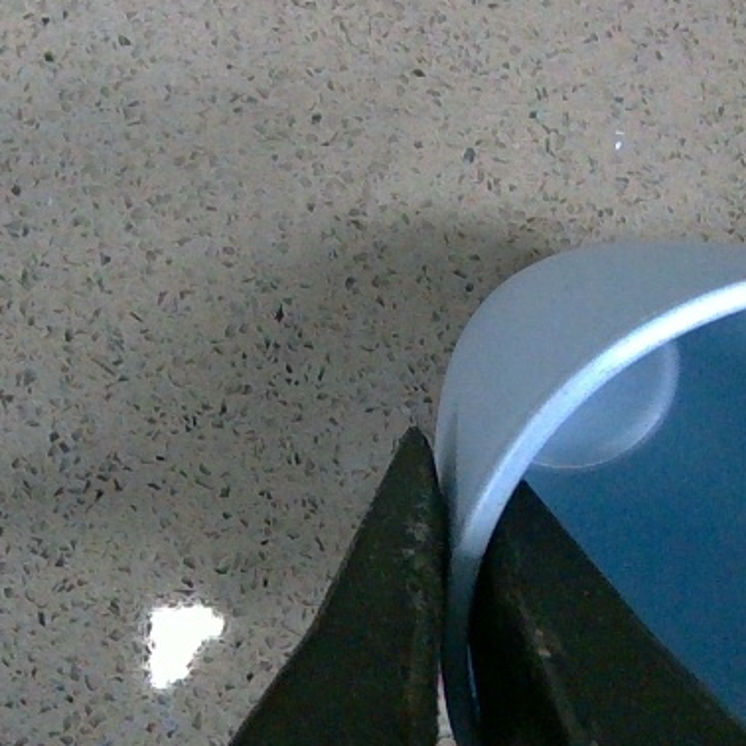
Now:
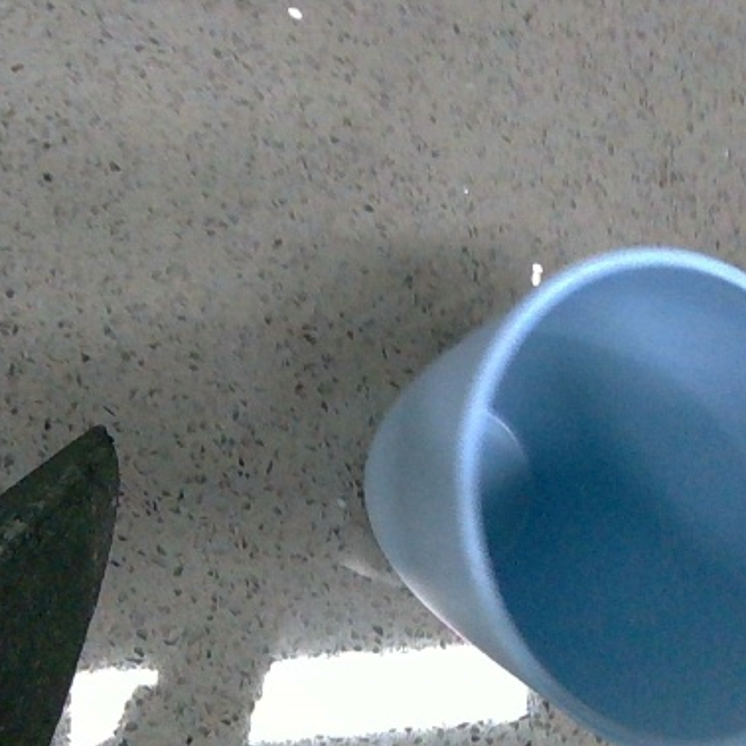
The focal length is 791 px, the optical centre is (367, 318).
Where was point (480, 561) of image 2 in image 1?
moved
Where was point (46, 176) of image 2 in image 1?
[47, 56]
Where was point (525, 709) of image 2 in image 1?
hidden
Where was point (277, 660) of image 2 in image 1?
hidden
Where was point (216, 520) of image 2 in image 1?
[264, 433]
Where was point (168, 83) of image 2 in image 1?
out of view
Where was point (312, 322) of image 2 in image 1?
[361, 206]
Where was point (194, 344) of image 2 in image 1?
[227, 237]
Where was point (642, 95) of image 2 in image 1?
out of view
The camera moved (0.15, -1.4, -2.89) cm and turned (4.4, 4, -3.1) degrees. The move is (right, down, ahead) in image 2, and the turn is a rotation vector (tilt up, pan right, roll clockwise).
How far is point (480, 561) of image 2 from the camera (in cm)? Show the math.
Same point in image 1: it moved, so can't triangulate
Estimated depth ≈ 10.7 cm
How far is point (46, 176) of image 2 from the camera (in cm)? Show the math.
Same point in image 1: (47, 56)
Lens distortion: small
With the camera's turn undone = (47, 56) rotated by (-4.4, -4, 3.1) degrees = (3, 97)
Disparity in y = 97 − 176 = -79 px
Pixels from centre = 97 − 318 = -221 px
Depth = (focal length × move down − pixels from centre × move ahead) ÷ disparity = (791 × (-1.4) − (-221) × (-2.89)) ÷ (-79) = (-1107.4 − 638.69) ÷ (-79) = -1746.09 ÷ (-79) = 22.1 cm
